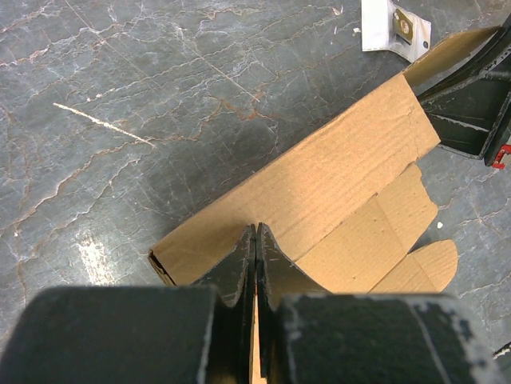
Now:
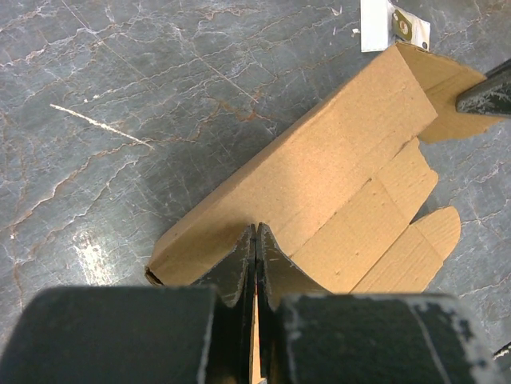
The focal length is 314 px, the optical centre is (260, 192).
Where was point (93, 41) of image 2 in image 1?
[96, 40]
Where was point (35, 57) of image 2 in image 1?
[39, 56]
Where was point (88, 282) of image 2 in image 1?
[90, 279]
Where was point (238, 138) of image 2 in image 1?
[239, 136]
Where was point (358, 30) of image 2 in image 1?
[359, 30]
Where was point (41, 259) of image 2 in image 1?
[44, 256]
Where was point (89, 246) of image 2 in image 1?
[92, 243]
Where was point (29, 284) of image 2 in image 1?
[32, 281]
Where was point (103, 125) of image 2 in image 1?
[106, 123]
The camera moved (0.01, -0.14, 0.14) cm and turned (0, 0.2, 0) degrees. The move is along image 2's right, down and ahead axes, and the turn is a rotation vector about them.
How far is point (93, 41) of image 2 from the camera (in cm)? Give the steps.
Same point in image 1: (96, 40)
Lens distortion: small
With the camera's turn undone = (96, 40) rotated by (0, -0.2, 0) degrees = (95, 40)
Parallax in x = 95 - 93 = 2 px, too small to triangulate
Depth by eye ≈ 21.3 cm
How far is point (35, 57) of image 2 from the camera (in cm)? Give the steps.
Same point in image 1: (39, 56)
Lens distortion: small
With the camera's turn undone = (39, 56) rotated by (0, -0.2, 0) degrees = (37, 56)
Parallax in x = 37 - 35 = 2 px, too small to triangulate
Depth by eye ≈ 20.1 cm
